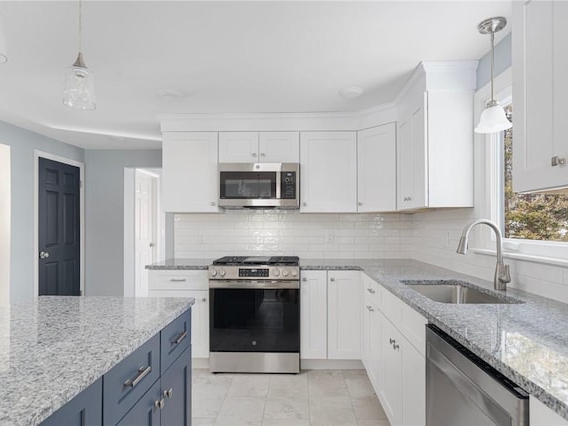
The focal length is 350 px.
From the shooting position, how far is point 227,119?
3326mm

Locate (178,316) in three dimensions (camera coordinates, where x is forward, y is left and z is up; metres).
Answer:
(1.54, 0.47, -0.46)

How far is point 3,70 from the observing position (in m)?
2.32

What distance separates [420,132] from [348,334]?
5.78 feet

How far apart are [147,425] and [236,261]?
75.6 inches

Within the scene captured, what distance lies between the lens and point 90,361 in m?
0.91

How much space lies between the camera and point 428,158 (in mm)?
2333

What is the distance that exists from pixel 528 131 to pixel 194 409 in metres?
2.52

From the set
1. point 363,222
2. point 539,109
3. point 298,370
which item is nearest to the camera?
point 539,109

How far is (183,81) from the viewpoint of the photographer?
254cm

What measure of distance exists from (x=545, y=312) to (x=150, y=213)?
16.8 feet

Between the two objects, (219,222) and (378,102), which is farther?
(219,222)

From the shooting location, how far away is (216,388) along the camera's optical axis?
2736 mm

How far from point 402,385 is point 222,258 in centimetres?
201

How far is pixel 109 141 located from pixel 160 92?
1906 mm

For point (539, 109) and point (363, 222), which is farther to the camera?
point (363, 222)

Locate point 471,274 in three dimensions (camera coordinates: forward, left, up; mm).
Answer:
(2297, -1237, -406)

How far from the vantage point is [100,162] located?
470cm

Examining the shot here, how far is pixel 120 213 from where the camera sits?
4616 mm

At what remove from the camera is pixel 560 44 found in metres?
1.13

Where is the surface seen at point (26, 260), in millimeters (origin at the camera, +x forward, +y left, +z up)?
(3740, 2757, -509)

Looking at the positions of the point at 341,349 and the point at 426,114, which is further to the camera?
the point at 341,349

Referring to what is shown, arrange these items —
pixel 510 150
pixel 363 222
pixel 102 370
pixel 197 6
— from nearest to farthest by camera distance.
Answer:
pixel 102 370, pixel 197 6, pixel 510 150, pixel 363 222
